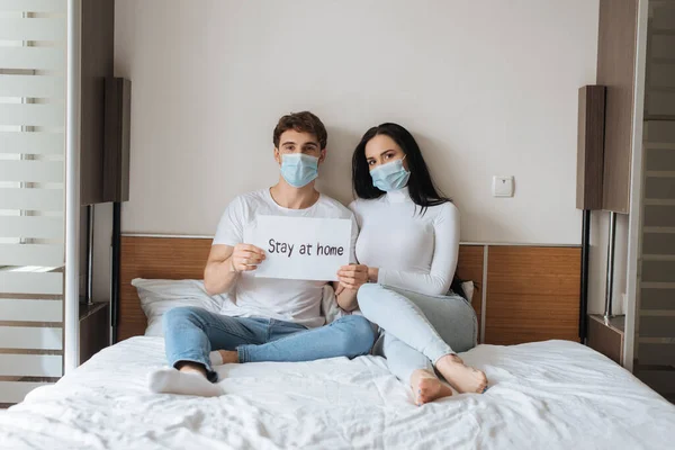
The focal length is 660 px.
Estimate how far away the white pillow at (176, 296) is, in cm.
251.0
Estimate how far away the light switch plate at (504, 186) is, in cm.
261.9
